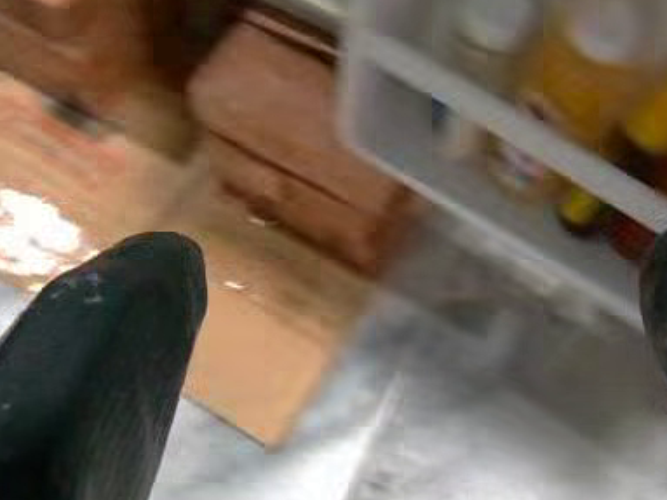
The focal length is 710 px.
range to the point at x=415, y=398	72.6cm.
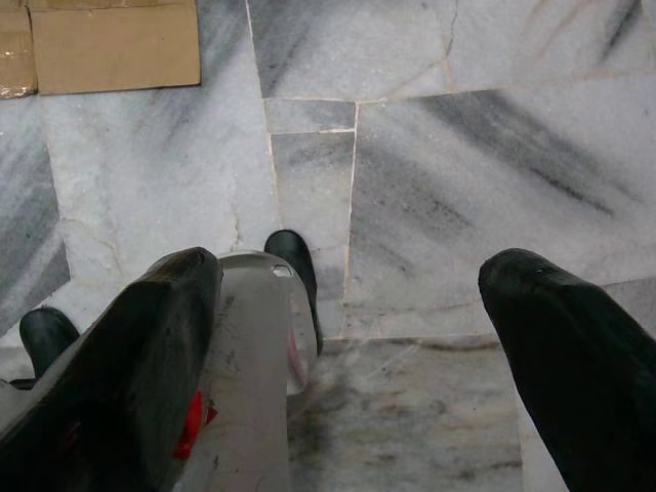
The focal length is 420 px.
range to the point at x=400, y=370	62.0cm.
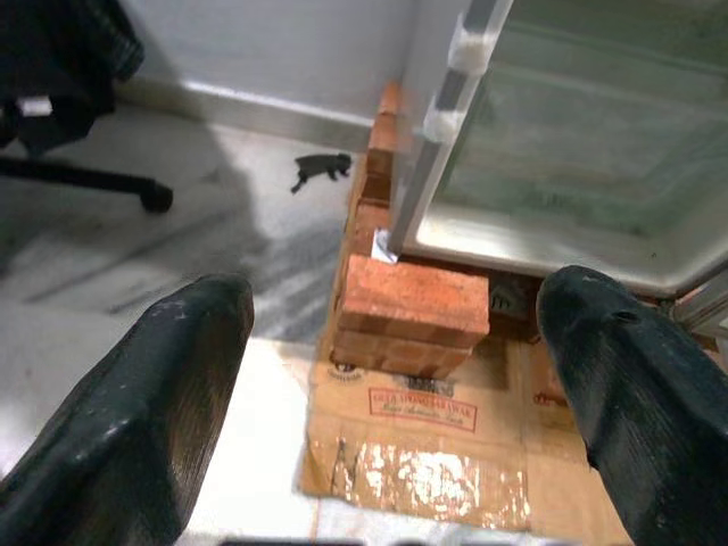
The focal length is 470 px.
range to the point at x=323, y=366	74.5cm.
